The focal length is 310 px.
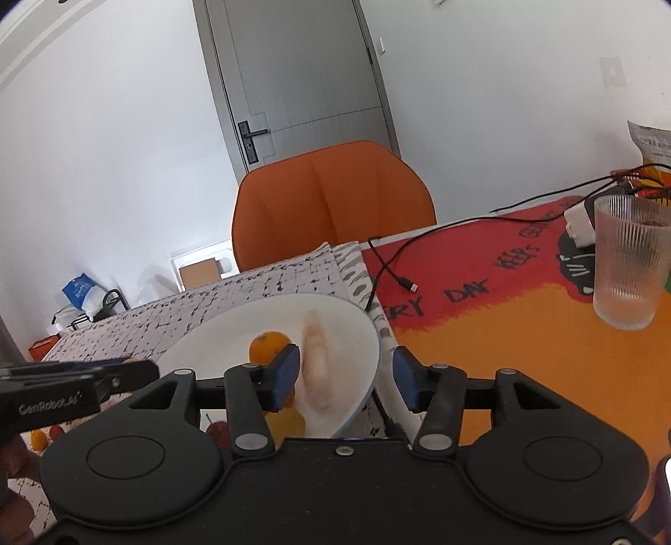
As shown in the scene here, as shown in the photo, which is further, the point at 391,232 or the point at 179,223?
the point at 179,223

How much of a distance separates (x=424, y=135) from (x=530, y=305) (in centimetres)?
117.7

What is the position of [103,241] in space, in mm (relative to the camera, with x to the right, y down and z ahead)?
(-1505, -223, 1517)

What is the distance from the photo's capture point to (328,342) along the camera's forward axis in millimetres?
241

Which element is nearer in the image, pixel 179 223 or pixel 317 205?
pixel 317 205

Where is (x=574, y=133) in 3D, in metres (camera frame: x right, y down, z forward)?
(0.476, -0.298, 0.467)

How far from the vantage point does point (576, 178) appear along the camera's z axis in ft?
1.692

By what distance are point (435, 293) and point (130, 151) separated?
5.981ft

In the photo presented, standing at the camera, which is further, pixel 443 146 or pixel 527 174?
pixel 443 146

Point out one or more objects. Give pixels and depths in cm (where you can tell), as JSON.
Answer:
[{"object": "glass", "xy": [629, 264]}, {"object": "plate", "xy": [201, 348], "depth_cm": 27.4}, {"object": "orange mat", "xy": [503, 356], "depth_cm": 21.7}, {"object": "pomelo segment", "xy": [315, 369]}]

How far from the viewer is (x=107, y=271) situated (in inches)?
62.60

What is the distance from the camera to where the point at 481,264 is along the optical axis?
352 mm

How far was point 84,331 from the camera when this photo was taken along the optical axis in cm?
46.3

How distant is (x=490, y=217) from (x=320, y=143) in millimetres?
1277

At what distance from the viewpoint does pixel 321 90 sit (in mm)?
1425

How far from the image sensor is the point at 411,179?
2.320ft

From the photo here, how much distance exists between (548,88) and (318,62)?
127.3 centimetres

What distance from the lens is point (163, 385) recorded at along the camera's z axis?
7.6cm
